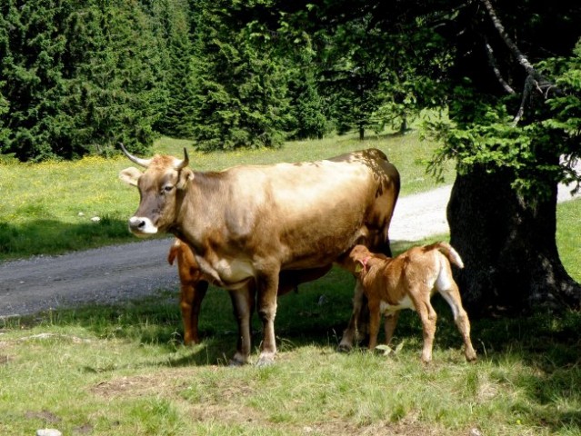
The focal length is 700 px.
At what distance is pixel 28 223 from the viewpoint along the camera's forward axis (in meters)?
20.5

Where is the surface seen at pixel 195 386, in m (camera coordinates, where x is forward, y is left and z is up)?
(7.19, 0.97, -1.73)

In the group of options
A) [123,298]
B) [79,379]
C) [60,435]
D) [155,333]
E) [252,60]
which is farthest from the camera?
[252,60]

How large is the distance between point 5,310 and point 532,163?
1005cm

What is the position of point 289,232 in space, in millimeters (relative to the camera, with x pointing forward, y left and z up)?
(8586, 11, -184)

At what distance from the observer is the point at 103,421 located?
6.25 metres

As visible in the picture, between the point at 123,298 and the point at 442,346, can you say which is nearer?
the point at 442,346

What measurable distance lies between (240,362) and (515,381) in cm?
331

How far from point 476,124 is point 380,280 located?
2122mm

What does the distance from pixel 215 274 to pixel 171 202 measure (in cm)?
102

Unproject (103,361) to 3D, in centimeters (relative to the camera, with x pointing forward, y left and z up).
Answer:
(872, 233, -179)

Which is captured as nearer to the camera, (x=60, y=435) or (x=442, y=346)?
(x=60, y=435)

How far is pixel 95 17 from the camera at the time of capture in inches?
2076

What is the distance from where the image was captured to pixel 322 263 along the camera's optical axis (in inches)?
360

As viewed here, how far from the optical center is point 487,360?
761cm

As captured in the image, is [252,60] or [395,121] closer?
[395,121]

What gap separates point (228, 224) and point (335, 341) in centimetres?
242

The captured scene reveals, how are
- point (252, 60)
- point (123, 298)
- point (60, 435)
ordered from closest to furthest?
point (60, 435) → point (123, 298) → point (252, 60)

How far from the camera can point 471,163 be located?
721cm

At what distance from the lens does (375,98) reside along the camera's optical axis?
31.6 feet

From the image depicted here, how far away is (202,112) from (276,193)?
4930 centimetres

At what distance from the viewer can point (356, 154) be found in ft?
32.1

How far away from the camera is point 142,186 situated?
25.7 ft
